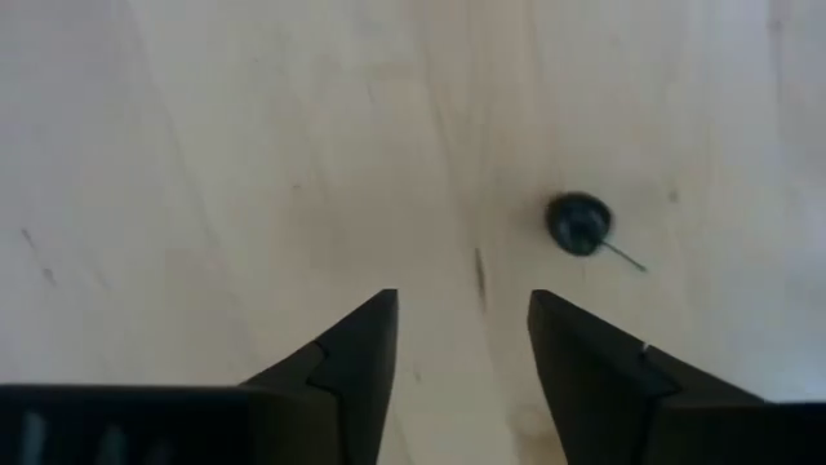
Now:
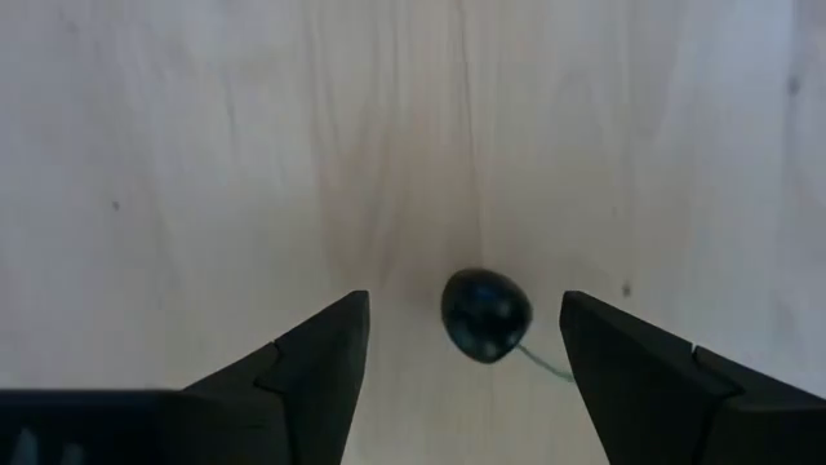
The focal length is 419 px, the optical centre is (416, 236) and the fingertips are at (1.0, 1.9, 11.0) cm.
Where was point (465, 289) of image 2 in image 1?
[561, 207]
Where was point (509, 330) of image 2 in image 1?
[597, 230]
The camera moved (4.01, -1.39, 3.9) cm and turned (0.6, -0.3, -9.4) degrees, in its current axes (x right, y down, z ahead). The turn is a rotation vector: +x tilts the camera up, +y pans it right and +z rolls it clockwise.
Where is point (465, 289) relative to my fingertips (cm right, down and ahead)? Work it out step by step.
In image 1: (561, 207)
Lens distortion: small
Without the rotation = (561, 207) rotated by (-0.6, 0.3, 9.4) degrees = (566, 236)
Parallax in x = 566 - 465 = 101 px
Pixels from centre = 566 - 416 = 150 px
Depth = (focal length * move right - pixels from centre * move ahead) / parallax = (419 * 4.01 - 150 * 3.9) / 101 = (1680.19 - 585) / 101 = 1095.19 / 101 = 10.8 cm
Right of the camera = (x - centre x) * depth / focal length = (465 - 416) * 10.8 / 419 = 1.3 cm
Down from the camera = (y - centre y) * depth / focal length = (289 - 236) * 10.8 / 419 = 1.4 cm
From the fingertips = (right, down, depth) - fingertips = (1.3, 1.4, 10.8) - (1.0, 1.9, 11.0) = (0.3, -0.5, -0.2) cm
Between the fingers? yes
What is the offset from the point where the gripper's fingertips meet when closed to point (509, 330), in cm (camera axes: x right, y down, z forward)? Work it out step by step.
In image 1: (597, 230)
Lens distortion: small
Without the rotation = (597, 230) rotated by (-0.6, 0.3, 9.4) degrees = (598, 264)
Parallax in x = 598 - 509 = 89 px
Pixels from centre = 598 - 416 = 182 px
Depth = (focal length * move right - pixels from centre * move ahead) / parallax = (419 * 4.01 - 182 * 3.9) / 89 = (1680.19 - 709.8) / 89 = 970.39 / 89 = 10.9 cm
Right of the camera = (x - centre x) * depth / focal length = (509 - 416) * 10.9 / 419 = 2.4 cm
Down from the camera = (y - centre y) * depth / focal length = (330 - 236) * 10.9 / 419 = 2.4 cm
From the fingertips = (right, down, depth) - fingertips = (2.4, 2.4, 10.9) - (1.0, 1.9, 11.0) = (1.4, 0.5, -0.1) cm
Between the fingers? yes
